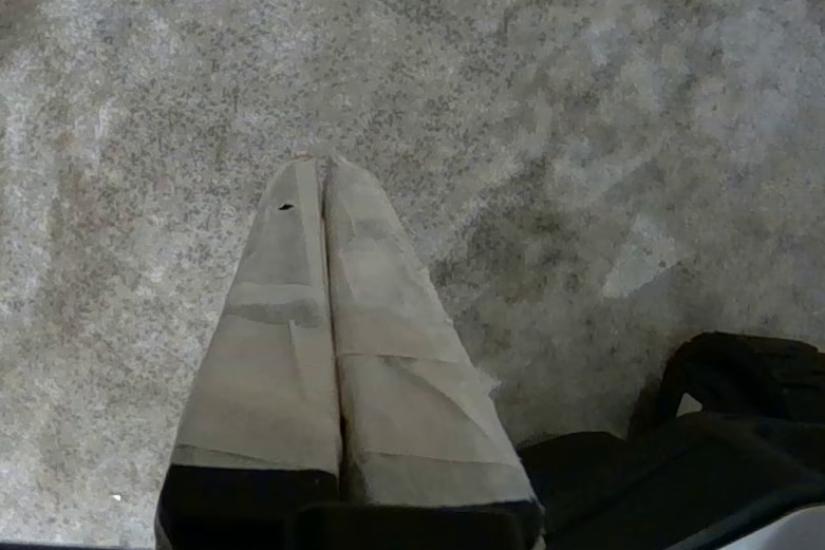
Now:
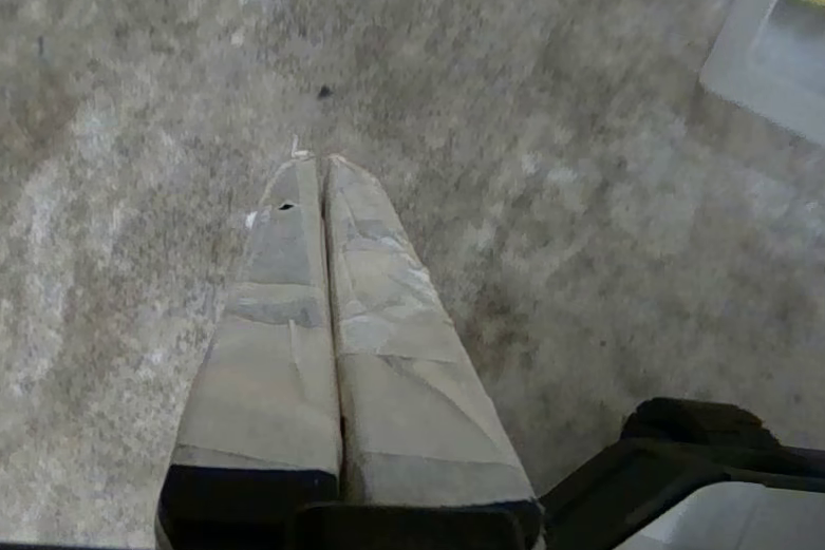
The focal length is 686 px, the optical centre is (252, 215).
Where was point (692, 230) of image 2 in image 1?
[790, 135]
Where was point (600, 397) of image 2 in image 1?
[651, 322]
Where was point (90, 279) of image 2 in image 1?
[77, 190]
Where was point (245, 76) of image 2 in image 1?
out of view
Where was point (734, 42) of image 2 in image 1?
out of view
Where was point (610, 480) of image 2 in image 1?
[673, 470]
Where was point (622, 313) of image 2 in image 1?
[690, 230]
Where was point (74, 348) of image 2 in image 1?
[64, 266]
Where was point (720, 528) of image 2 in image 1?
out of view
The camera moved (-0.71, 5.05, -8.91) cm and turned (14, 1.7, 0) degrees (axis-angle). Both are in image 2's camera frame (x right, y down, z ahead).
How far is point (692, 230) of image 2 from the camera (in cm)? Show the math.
Match in image 1: (790, 135)
Lens distortion: small
Without the rotation = (790, 135) rotated by (-14, -1.7, 0) degrees = (759, 303)
Parallax in y = 303 - 230 = 73 px
Pixels from centre = 303 - 215 = 88 px
Depth = (focal length · move down - pixels from centre · move ahead) / parallax = (686 · 5.05 - 88 · (-8.91)) / 73 = (3464.3 - (-784.08)) / 73 = 4248.38 / 73 = 58.2 cm
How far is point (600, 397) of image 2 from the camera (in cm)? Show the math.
Match in image 1: (651, 322)
Lens distortion: small
Without the rotation = (651, 322) rotated by (-14, -1.7, 0) degrees = (651, 501)
Parallax in y = 501 - 397 = 104 px
Pixels from centre = 501 - 215 = 286 px
Depth = (focal length · move down - pixels from centre · move ahead) / parallax = (686 · 5.05 - 286 · (-8.91)) / 104 = (3464.3 - (-2548.26)) / 104 = 6012.56 / 104 = 57.8 cm
